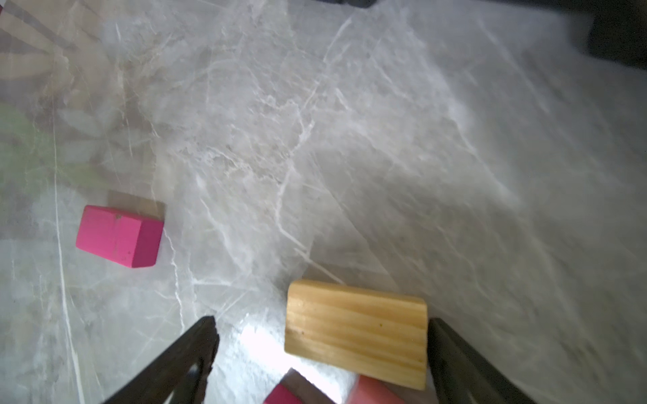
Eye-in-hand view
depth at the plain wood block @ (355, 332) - 93 mm.
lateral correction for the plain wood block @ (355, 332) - Right: 13 mm.
